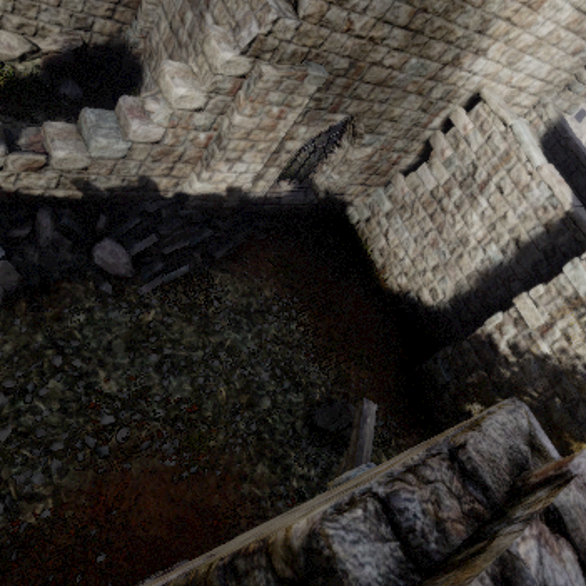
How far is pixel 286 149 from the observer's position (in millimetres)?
12146

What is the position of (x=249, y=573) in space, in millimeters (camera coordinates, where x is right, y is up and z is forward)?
(-131, -947, 1954)

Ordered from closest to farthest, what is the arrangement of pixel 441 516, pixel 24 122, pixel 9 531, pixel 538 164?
1. pixel 441 516
2. pixel 9 531
3. pixel 538 164
4. pixel 24 122

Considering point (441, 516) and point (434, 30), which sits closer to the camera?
point (441, 516)

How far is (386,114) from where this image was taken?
1233cm

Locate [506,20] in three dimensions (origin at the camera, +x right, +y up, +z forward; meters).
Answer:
(4.68, 5.98, 10.71)

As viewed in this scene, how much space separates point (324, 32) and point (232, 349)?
6.56 metres

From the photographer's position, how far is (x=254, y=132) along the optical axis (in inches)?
420

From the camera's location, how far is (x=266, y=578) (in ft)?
6.14

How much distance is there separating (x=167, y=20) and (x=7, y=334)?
7952 mm

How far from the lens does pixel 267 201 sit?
1389cm

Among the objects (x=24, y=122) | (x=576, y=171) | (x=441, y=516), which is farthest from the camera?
(x=576, y=171)

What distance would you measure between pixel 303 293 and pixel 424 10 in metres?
7.07

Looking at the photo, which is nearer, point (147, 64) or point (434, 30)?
point (434, 30)

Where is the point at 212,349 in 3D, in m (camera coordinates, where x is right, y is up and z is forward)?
(-1.57, -1.12, 11.53)

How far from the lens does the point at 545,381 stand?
1057 cm

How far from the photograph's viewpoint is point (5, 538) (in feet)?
27.6

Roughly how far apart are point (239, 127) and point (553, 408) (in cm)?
843

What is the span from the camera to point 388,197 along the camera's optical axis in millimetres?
14994

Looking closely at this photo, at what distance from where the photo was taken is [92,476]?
9289 mm

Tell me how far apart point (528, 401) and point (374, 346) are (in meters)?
4.08

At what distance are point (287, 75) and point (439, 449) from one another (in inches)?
350
